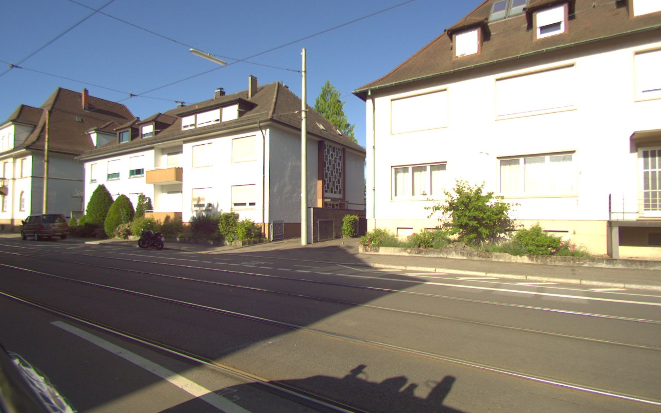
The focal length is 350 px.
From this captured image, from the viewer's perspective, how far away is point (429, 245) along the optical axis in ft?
49.0

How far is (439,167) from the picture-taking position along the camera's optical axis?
16.0 meters

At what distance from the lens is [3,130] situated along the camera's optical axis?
39320 millimetres

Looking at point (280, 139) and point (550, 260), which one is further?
point (280, 139)

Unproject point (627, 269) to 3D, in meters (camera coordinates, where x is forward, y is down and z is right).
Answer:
(10.46, 1.78, 8.60)

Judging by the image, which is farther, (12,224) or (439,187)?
(12,224)

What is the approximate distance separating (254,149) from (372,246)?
34.4ft

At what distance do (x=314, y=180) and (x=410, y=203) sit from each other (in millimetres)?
10125

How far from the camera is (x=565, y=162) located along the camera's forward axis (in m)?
13.6

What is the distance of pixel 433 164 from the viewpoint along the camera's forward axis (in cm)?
1572

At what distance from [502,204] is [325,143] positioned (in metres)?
14.7

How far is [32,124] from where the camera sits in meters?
39.5

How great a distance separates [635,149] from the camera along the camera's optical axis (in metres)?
12.1

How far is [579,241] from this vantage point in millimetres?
12808

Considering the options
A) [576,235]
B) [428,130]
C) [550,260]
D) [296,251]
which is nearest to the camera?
[550,260]

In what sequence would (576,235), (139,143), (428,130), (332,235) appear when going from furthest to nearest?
(139,143)
(332,235)
(428,130)
(576,235)

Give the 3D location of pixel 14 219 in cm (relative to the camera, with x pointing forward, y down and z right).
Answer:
(3771, 141, -3441)

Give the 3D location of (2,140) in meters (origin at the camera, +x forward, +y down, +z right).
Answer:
(39.97, -7.38, -37.88)

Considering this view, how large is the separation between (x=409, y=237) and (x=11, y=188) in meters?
44.1

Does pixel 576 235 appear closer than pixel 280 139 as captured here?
Yes

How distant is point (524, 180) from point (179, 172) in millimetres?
21407

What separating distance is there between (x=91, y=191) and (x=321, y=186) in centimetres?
2275

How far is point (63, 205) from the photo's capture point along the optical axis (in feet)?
124
